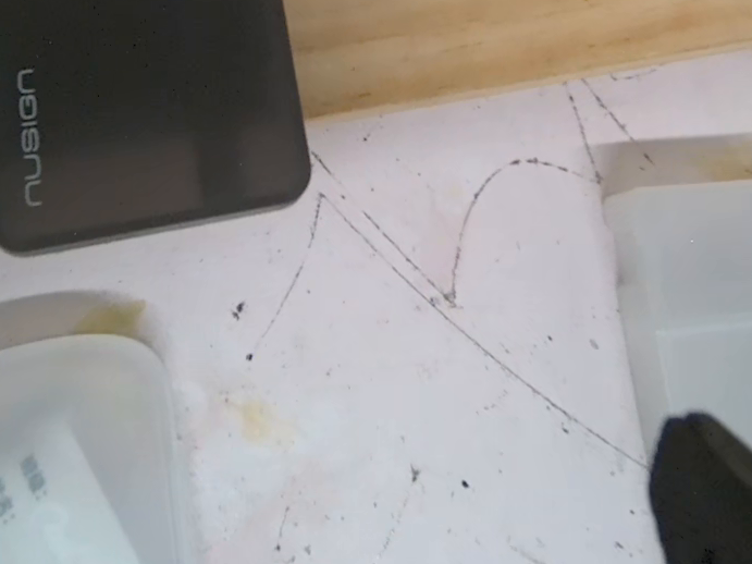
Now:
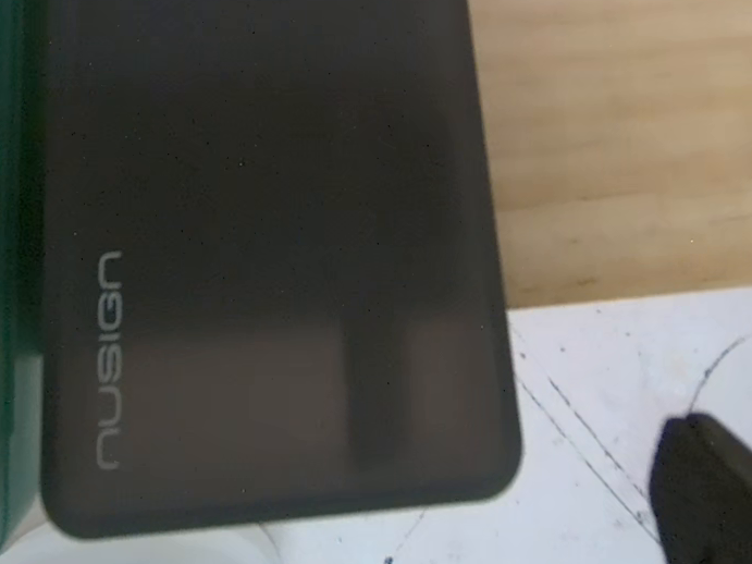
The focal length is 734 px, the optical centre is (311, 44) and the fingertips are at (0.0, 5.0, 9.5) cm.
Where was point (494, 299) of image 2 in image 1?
[293, 100]
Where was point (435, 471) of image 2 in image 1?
[256, 192]
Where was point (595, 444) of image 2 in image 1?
[398, 254]
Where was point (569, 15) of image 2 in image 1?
out of view
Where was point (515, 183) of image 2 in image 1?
[311, 34]
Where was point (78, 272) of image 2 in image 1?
[2, 83]
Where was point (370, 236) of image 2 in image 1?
[207, 57]
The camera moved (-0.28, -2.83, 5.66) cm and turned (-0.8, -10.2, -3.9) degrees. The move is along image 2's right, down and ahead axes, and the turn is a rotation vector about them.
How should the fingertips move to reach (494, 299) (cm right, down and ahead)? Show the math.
Same point in image 1: (293, 100)
Lens distortion: small
Corrected for the turn = (293, 100) rotated by (0.8, 10.2, 3.9) degrees = (421, 93)
Shift in y = 93 - 299 = -206 px
Pixels from centre = 93 - 44 = 49 px
Depth = (focal length * move down - pixels from centre * move ahead) / shift = (734 * (-2.83) - 49 * 5.66) / (-206) = (-2077.22 - 277.34) / (-206) = -2354.56 / (-206) = 11.4 cm
Right of the camera: about 2.9 cm
Down from the camera: about 3.8 cm
From the fingertips = (right, down, depth) - fingertips = (2.9, 3.8, 11.4) - (0.0, 5.0, 9.5) = (2.9, -1.2, 1.9) cm
Would closing now pinch that exact spot? no
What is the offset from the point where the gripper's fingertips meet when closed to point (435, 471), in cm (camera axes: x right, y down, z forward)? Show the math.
Same point in image 1: (256, 192)
Lens distortion: small
Corrected for the turn = (256, 192) rotated by (0.8, 10.2, 3.9) degrees = (377, 182)
Shift in y = 182 - 471 = -289 px
Pixels from centre = 182 - 44 = 138 px
Depth = (focal length * move down - pixels from centre * move ahead) / shift = (734 * (-2.83) - 138 * 5.66) / (-289) = (-2077.22 - 781.08) / (-289) = -2858.3 / (-289) = 9.9 cm
Right of the camera: about 1.7 cm
Down from the camera: about 5.4 cm
From the fingertips = (right, down, depth) - fingertips = (1.7, 5.4, 9.9) - (0.0, 5.0, 9.5) = (1.7, 0.4, 0.4) cm
Would closing now pinch that exact spot? yes
